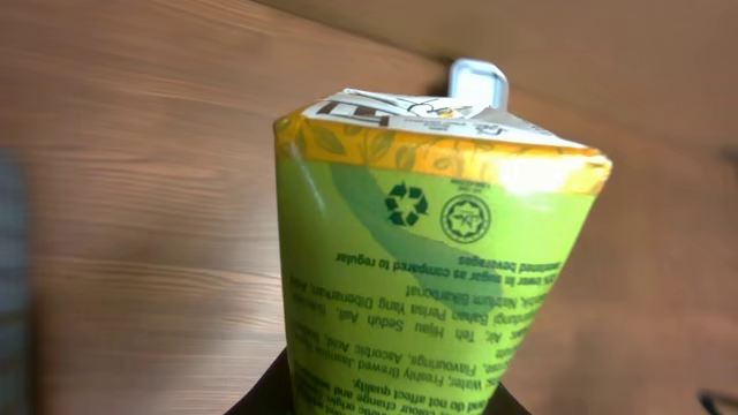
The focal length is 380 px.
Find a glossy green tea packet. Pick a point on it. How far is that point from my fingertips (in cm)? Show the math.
Where the fingertips would meet: at (366, 341), depth ≈ 9.5 cm
Glossy green tea packet: at (436, 194), depth ≈ 4.9 cm
Ahead = object depth - fingertip depth = 4.9 - 9.5 = -4.6 cm
Right of the fingertips ≈ 1.0 cm
Down from the fingertips ≈ -3.6 cm
Straight-line distance = √(ahead² + right² + down²) = √((-4.6)² + 1.0² + (-3.6)²) = 5.9 cm
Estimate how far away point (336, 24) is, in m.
0.570
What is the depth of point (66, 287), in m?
0.397
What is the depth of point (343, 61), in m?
0.564
